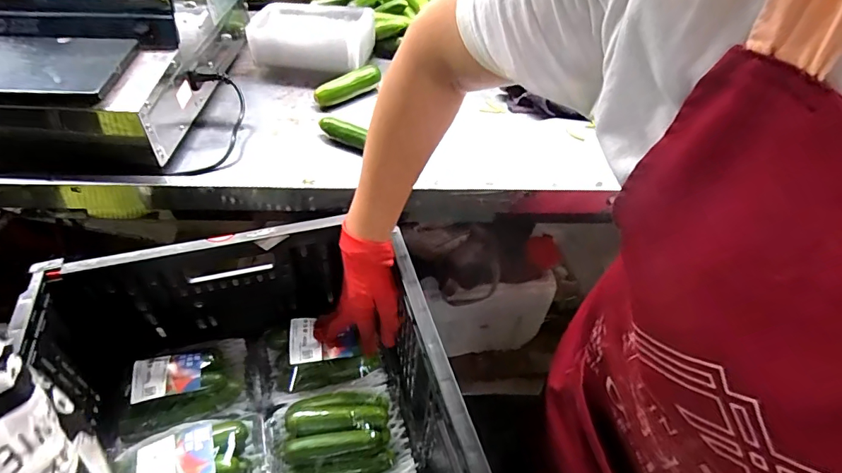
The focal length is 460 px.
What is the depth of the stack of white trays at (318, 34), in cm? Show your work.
Edges: (246, 33), (375, 43)
True size ≈ 21.4 cm
Apparent size = √((375 - 246)² + (43 - 33)²) = 129 px
Depth = focal length · true size / apparent size = 460 · 21.4 / 129 = 76.3 cm
